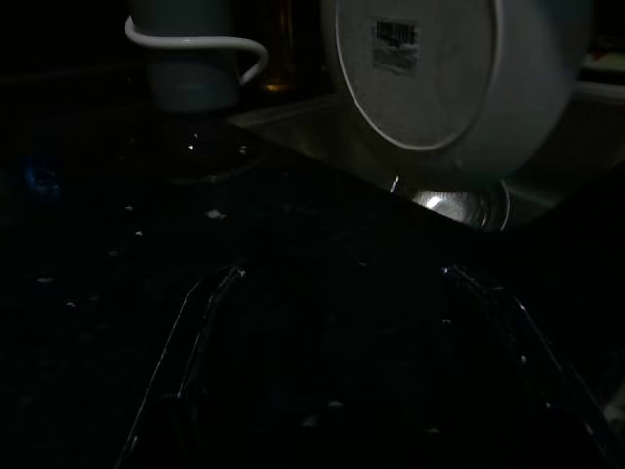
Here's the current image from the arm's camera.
### Report the point-to-point distance between the point at [235, 87] and the point at [96, 306]. [metres] Roughly is fine.
0.40 metres

### Report the point-to-point distance between the point at [190, 59] and the point at [252, 156]. [metres] Roughly is fine.
0.18 metres

### Report the point-to-point distance between the point at [36, 355] and the point at [289, 233]. [metres] Roughly is fine.
0.13 metres

### How far into the scene is the point at [378, 34], counting from the camera in metres? Roughly is fine.
0.24 metres

